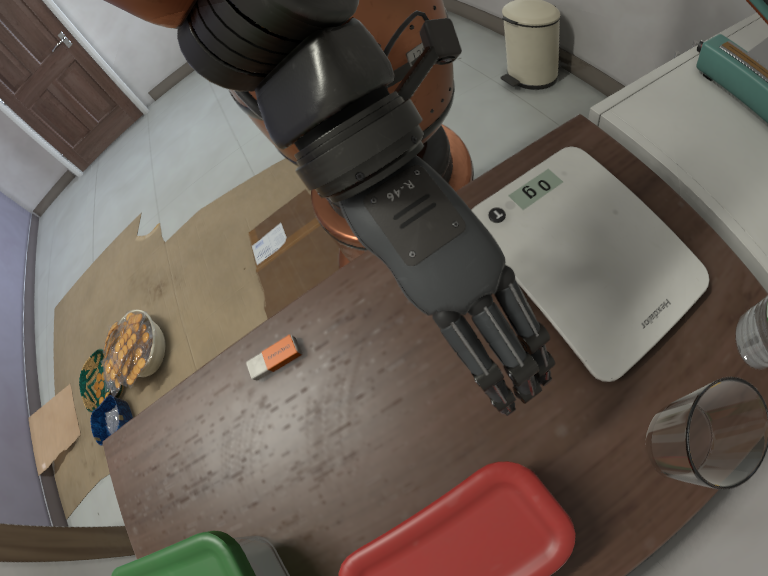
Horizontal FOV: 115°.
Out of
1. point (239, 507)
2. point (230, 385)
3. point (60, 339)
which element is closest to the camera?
point (239, 507)

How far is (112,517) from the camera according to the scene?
3.962 feet

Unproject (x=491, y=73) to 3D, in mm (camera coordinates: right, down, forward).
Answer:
(523, -1043, 1618)

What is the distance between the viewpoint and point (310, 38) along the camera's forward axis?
13.4 cm

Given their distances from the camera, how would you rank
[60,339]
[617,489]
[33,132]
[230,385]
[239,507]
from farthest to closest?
[33,132]
[60,339]
[230,385]
[239,507]
[617,489]

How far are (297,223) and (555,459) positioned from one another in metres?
1.389

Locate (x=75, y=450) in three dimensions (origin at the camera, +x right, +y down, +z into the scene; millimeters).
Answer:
(-1590, 838, 1403)

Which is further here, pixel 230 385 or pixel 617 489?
pixel 230 385

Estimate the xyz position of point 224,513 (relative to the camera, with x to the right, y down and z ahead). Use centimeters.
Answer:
(-17.0, 24.0, 33.6)

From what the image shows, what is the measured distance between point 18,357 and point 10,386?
0.878 feet

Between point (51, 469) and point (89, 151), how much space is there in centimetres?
254.2

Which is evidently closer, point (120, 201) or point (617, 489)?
point (617, 489)

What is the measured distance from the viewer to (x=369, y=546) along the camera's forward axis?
235mm

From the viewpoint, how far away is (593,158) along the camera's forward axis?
1.208 feet

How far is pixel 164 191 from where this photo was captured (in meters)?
1.950

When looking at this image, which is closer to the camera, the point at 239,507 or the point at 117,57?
the point at 239,507

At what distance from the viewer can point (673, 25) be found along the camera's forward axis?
835 millimetres

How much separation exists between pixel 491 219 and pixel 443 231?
21.7 cm

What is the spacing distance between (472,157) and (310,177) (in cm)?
140.5

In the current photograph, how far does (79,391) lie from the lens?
1542 mm

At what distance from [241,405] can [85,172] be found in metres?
3.493

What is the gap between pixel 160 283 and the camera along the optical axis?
163.6 cm

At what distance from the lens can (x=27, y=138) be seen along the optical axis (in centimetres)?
207.5
